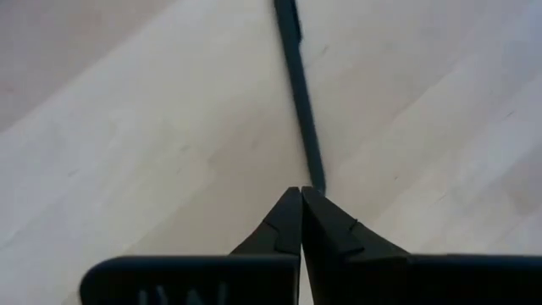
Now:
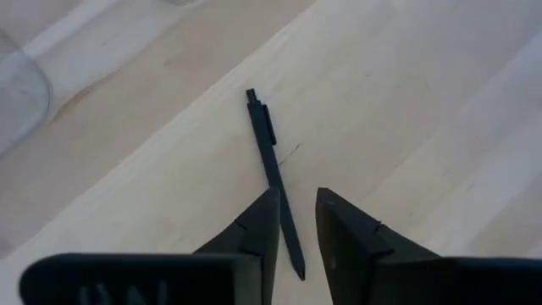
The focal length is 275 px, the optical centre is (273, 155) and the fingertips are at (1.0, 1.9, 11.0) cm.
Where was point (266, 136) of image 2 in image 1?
[293, 31]
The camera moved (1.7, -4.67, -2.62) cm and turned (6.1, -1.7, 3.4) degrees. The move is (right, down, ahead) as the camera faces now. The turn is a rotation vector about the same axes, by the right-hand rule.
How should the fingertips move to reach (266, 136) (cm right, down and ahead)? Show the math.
Same point in image 1: (293, 31)
Lens distortion: small
Corrected for the turn = (293, 31) rotated by (-6.1, 1.7, -3.4) degrees = (294, 63)
Disparity in y = 63 - 136 = -73 px
Pixels from centre = 63 - 155 = -92 px
Depth = (focal length * move down - pixels from centre * move ahead) / disparity = (275 * (-4.67) - (-92) * (-2.62)) / (-73) = (-1284.25 - 241.04) / (-73) = -1525.29 / (-73) = 20.9 cm
Right of the camera = (x - centre x) * depth / focal length = (266 - 273) * 20.9 / 275 = -0.5 cm
Down from the camera = (y - centre y) * depth / focal length = (136 - 155) * 20.9 / 275 = -1.4 cm
From the fingertips = (right, down, depth) - fingertips = (-0.5, -1.4, 20.9) - (1.0, 1.9, 11.0) = (-1.5, -3.3, 9.9) cm
Between the fingers? no
